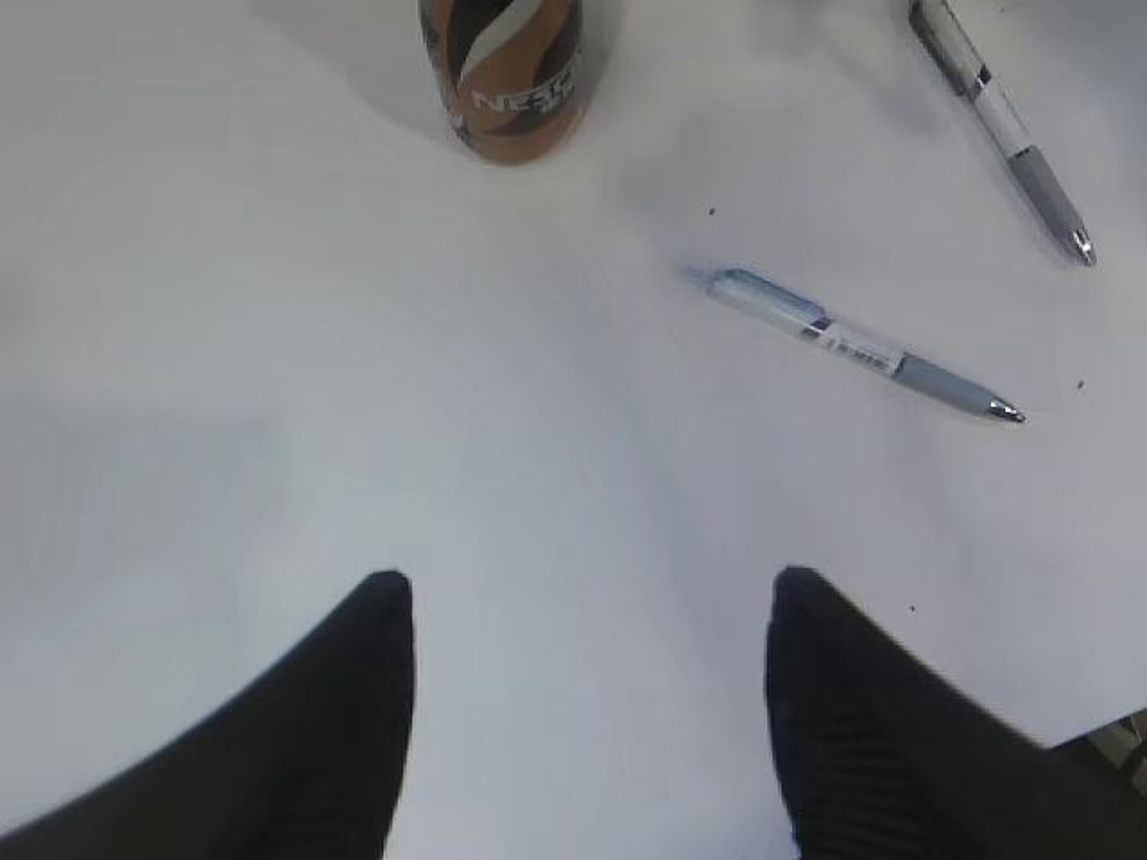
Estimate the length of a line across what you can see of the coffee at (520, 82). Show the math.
True size ≈ 5.5 cm
Edge pixels: (436, 82), (583, 82)
Apparent size = 583 − 436 = 147 px
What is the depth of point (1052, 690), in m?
0.35
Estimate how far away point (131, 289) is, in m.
0.37
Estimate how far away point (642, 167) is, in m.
0.38
